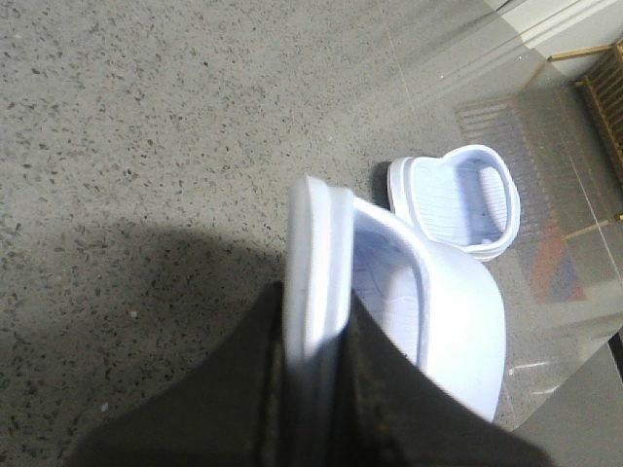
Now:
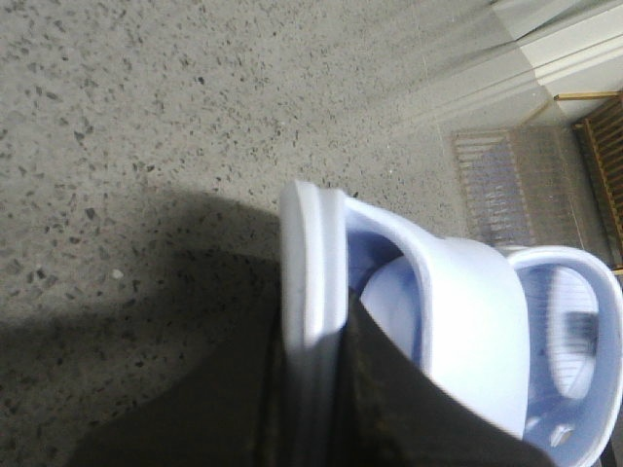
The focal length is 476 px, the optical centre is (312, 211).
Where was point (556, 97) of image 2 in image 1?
[549, 59]
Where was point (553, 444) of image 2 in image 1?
hidden
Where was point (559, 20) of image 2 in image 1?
out of view
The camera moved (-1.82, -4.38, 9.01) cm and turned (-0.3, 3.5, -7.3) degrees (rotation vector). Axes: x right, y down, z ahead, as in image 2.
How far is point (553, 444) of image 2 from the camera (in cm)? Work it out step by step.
Same point in image 1: hidden, so can't triangulate
Estimated depth ≈ 21.6 cm
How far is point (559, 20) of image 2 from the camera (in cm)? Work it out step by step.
Same point in image 1: out of view, so can't triangulate
Estimated depth ≈ 81.3 cm
